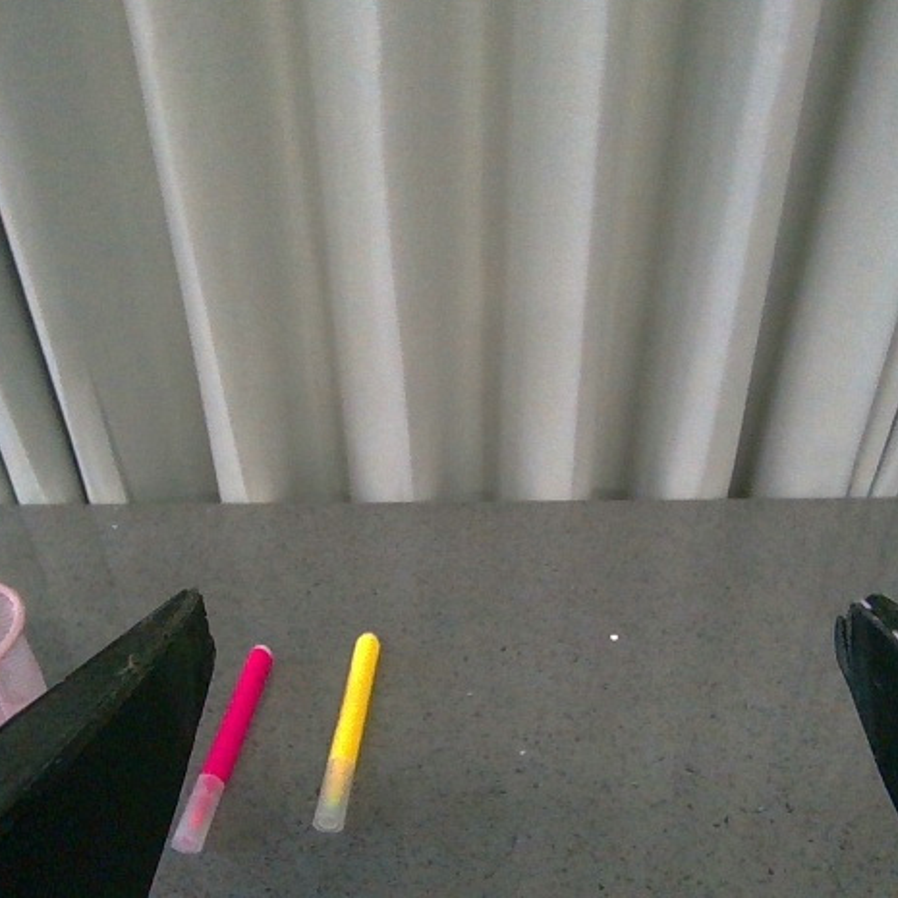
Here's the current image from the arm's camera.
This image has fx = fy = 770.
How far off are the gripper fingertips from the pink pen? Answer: Distance is 372 mm.
